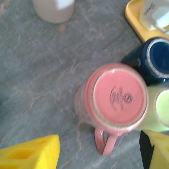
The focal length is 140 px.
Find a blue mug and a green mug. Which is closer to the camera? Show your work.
Blue mug: at (163, 58), depth ~ 24.2 cm
Green mug: at (166, 108), depth ~ 20.0 cm
Compare the depths: 20.0 < 24.2
Answer: green mug
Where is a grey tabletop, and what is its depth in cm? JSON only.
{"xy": [27, 71], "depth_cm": 25.4}
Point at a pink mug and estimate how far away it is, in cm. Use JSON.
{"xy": [111, 101], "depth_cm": 16.7}
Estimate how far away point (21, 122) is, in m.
0.236
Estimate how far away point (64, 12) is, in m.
0.264
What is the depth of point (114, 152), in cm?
27.0
